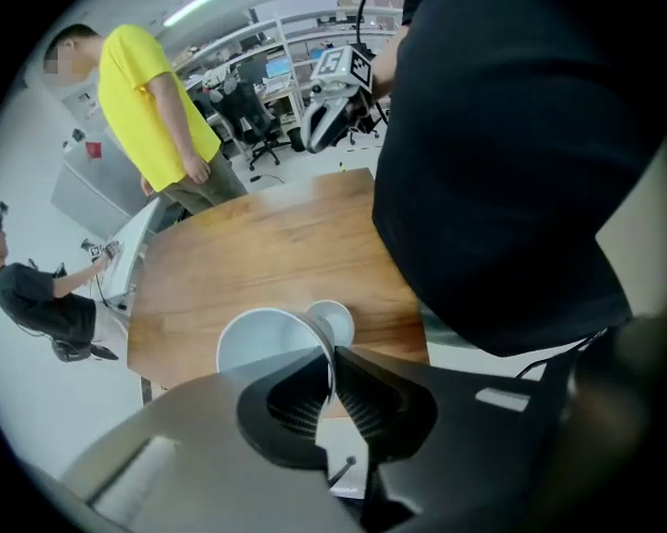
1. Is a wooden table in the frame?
yes
